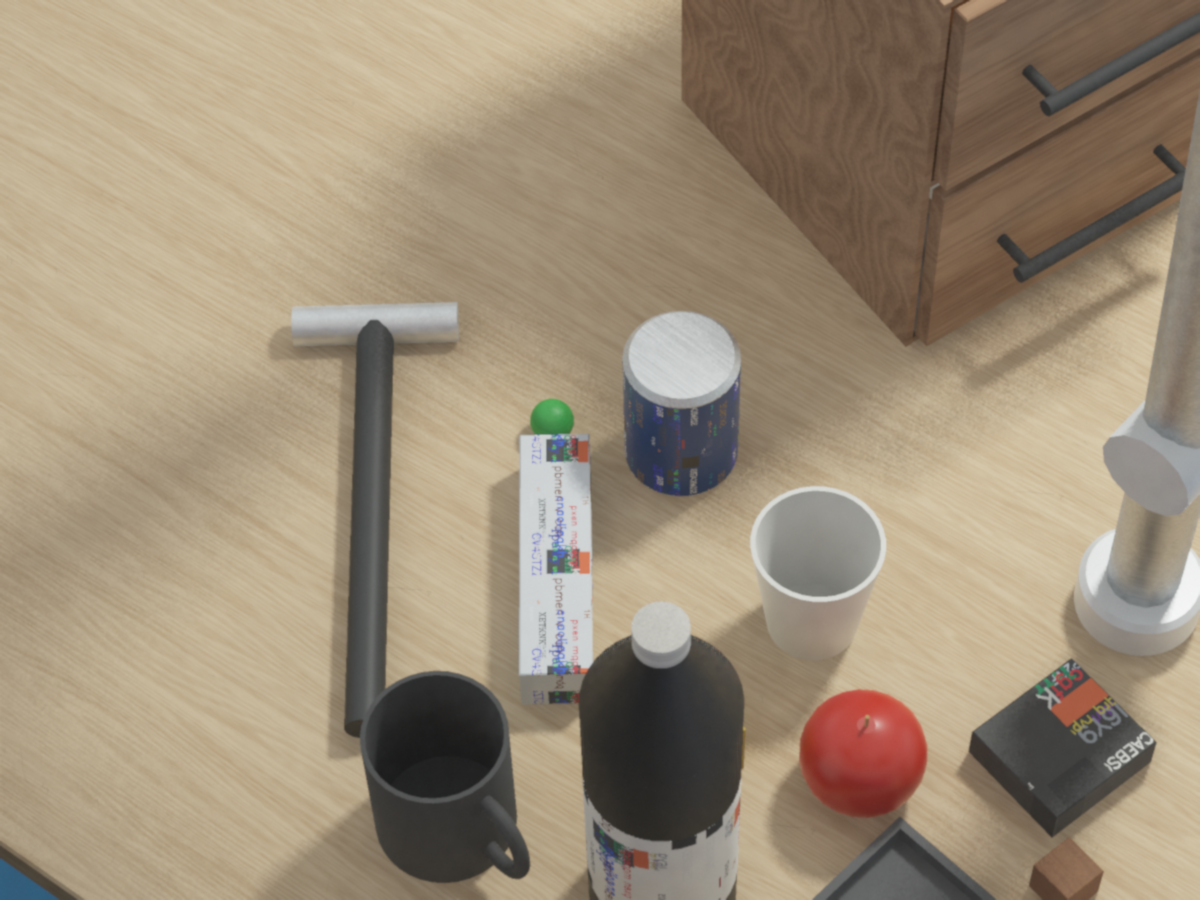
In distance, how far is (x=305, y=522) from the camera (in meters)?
1.90

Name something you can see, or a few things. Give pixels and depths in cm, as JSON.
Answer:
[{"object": "box", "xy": [1061, 747], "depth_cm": 176.8}]

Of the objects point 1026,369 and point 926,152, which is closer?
point 926,152

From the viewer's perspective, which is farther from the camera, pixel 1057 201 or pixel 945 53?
pixel 1057 201

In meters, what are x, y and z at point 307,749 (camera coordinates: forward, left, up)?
(1.808, 0.180, -0.184)

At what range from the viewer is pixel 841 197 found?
193.8 cm

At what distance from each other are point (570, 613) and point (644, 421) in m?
0.13

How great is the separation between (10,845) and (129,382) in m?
0.34

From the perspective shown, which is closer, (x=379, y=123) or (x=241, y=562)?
(x=241, y=562)

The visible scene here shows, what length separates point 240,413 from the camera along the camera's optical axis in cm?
194.8

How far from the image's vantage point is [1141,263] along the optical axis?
200.2 centimetres

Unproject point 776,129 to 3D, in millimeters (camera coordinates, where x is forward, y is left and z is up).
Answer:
(1974, -118, 215)

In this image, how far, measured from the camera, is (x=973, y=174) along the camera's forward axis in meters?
1.83

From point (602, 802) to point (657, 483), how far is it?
34.9 cm

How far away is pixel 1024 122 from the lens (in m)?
1.82

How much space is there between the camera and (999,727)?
5.829 ft

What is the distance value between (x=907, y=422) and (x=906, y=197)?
6.39 inches

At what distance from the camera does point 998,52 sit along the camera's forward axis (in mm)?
1737
